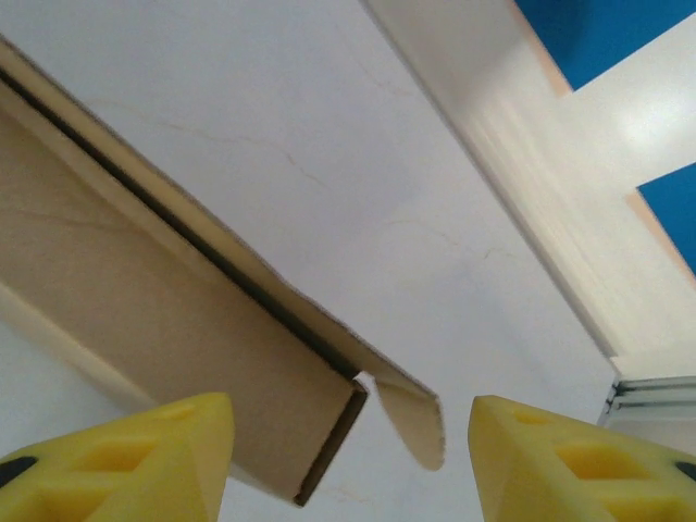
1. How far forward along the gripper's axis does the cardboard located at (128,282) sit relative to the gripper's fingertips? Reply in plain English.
To be level with the cardboard located at (128,282), the gripper must still advance 5.8cm.
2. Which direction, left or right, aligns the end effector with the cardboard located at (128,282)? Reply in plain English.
The lateral correction needed for the cardboard located at (128,282) is to the left.
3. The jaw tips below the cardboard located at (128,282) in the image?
Yes.
